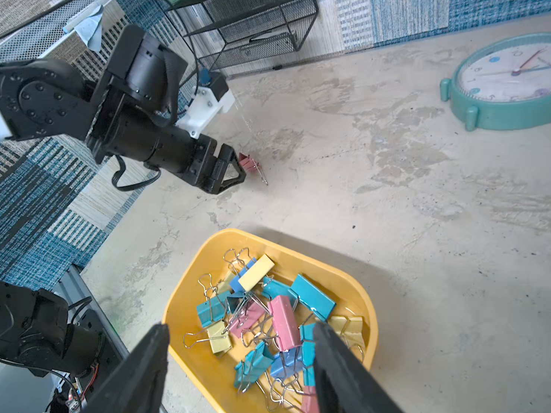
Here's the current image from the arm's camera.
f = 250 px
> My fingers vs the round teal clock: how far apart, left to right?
right 0.338 metres
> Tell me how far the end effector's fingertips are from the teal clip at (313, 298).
0.226 metres
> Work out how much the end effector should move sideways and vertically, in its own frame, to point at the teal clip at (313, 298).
right 0.084 metres and down 0.143 metres
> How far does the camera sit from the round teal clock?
0.303 metres
